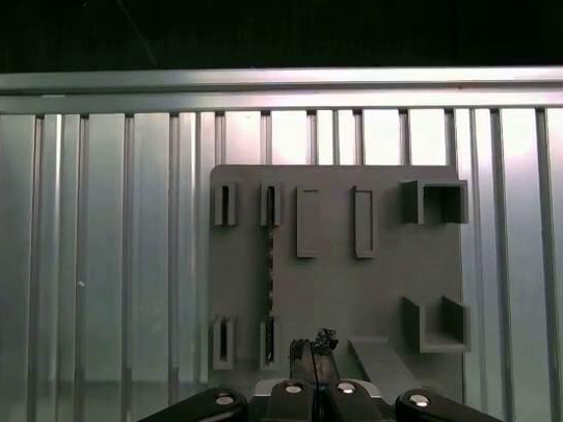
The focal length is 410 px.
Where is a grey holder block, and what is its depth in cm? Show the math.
Position in the image: (433, 328)
Edge pixels: (403, 325), (470, 324)
Apparent size = sqrt((470 - 403)^2 + (325 - 324)^2) = 67 px
Physical size: about 5.1 cm
Distance from the camera = focal length * physical size / apparent size = 410 * 5.1 / 67 = 31.2 cm
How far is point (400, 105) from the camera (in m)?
0.355
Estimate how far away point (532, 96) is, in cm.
35.4
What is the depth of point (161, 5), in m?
1.177
